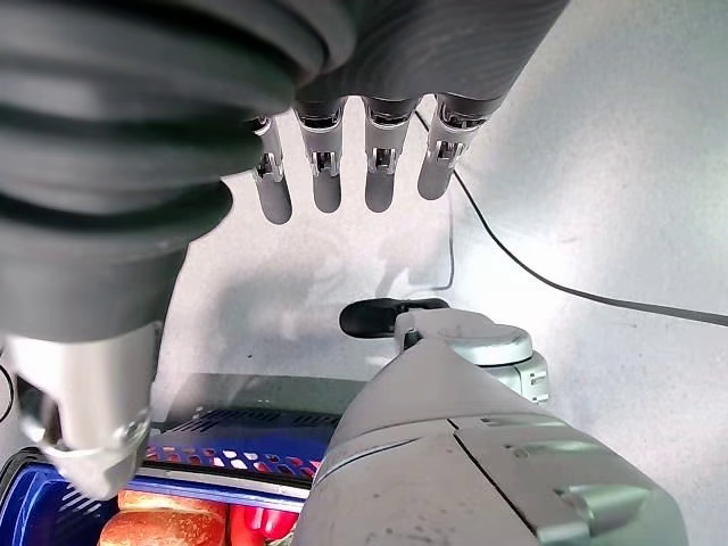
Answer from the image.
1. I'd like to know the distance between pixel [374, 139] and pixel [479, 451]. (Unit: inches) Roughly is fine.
5 inches
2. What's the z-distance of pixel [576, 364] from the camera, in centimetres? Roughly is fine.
62 centimetres
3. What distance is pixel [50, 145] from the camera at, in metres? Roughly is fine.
0.04 metres
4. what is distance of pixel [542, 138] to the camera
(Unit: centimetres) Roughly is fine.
62 centimetres
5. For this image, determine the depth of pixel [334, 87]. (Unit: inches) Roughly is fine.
3 inches
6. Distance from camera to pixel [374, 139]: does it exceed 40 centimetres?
No
